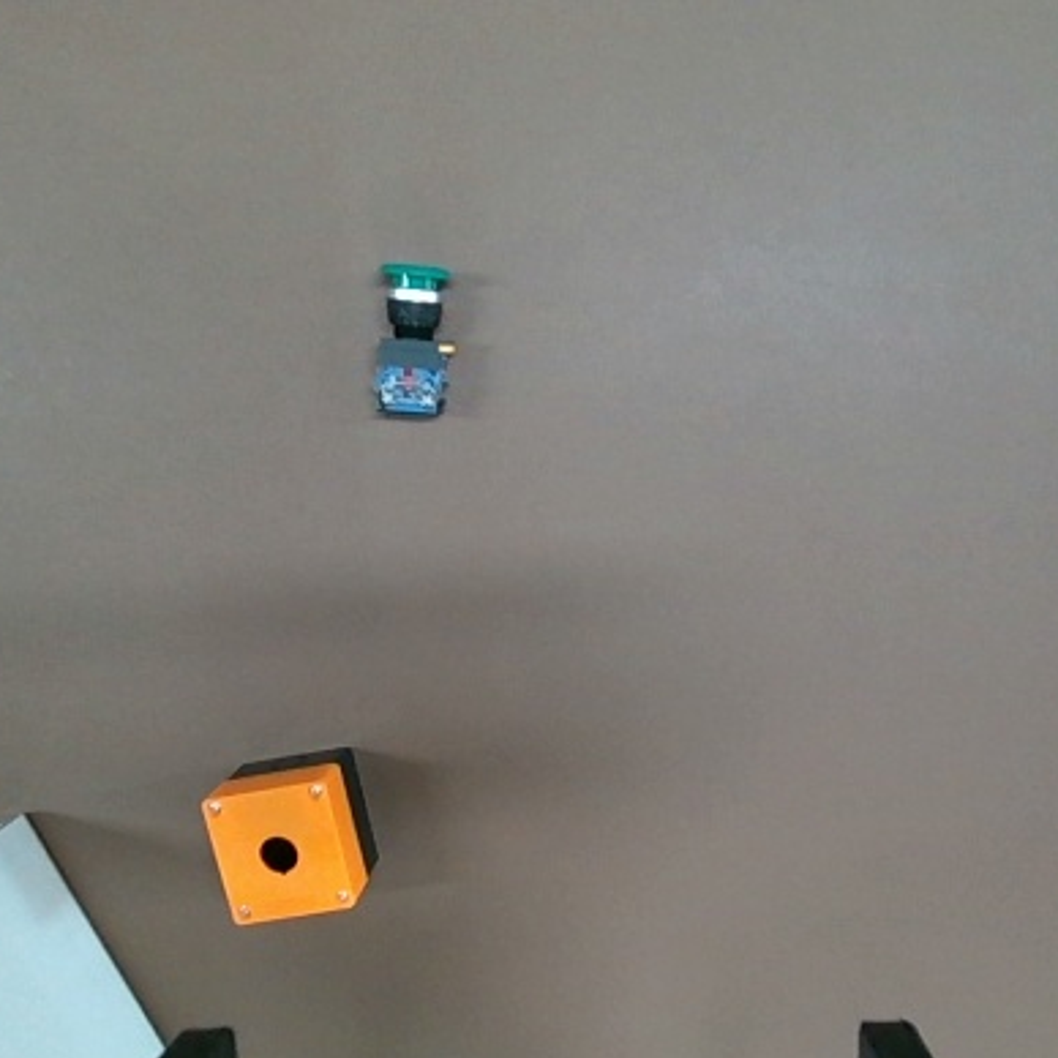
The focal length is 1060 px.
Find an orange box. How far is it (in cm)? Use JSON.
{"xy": [290, 824], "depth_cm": 58.9}
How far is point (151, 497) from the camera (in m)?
0.610
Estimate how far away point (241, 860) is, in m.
0.595
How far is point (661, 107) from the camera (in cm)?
56.0
